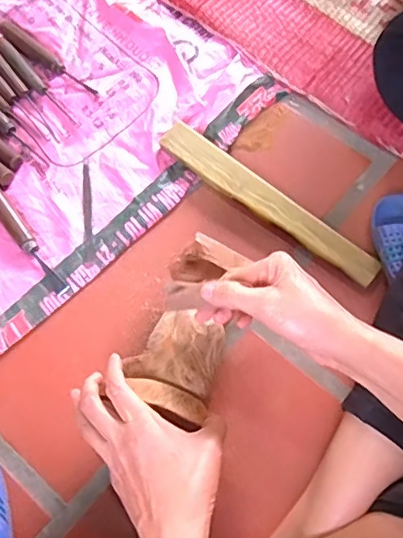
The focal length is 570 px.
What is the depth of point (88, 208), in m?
0.65
